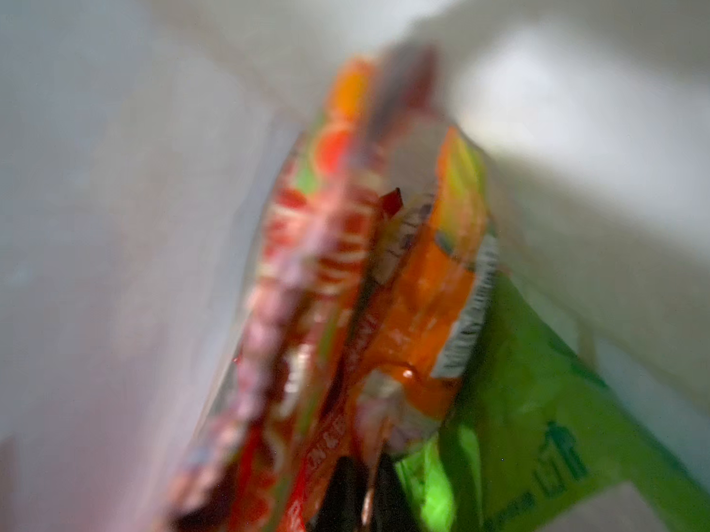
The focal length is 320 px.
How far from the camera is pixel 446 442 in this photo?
124mm

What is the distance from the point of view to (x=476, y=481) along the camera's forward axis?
107 millimetres

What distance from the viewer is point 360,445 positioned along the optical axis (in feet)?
0.308

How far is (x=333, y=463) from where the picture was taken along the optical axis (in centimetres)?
10.3

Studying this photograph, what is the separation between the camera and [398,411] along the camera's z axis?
97mm

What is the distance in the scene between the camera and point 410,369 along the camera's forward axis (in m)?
0.100

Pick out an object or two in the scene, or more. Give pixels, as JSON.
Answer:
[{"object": "glossy orange candy packet", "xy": [416, 315]}]

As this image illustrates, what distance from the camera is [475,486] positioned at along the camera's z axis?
0.350 ft

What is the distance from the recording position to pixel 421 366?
0.101 m
